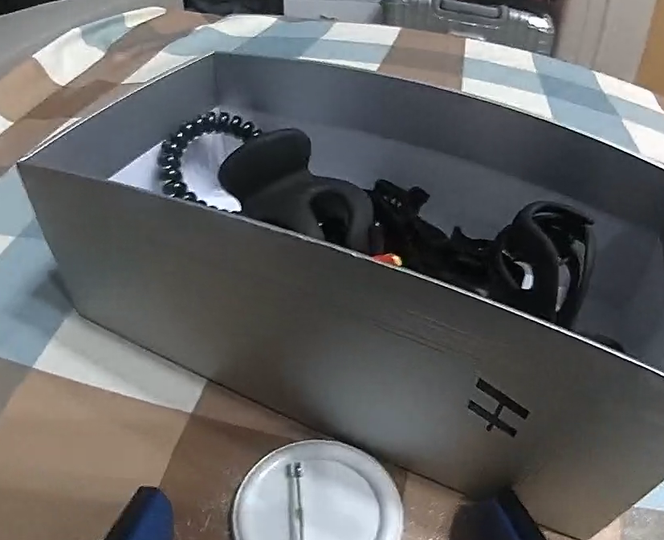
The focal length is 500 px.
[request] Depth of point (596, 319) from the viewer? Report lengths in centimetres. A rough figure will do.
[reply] 16 centimetres
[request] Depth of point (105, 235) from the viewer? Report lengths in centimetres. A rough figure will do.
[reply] 12 centimetres
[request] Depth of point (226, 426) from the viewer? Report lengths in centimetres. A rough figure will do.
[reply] 13 centimetres
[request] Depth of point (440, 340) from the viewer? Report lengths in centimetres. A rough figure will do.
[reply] 9 centimetres
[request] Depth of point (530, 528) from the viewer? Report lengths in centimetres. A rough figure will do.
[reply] 9 centimetres
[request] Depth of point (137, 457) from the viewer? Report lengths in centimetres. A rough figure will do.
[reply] 12 centimetres
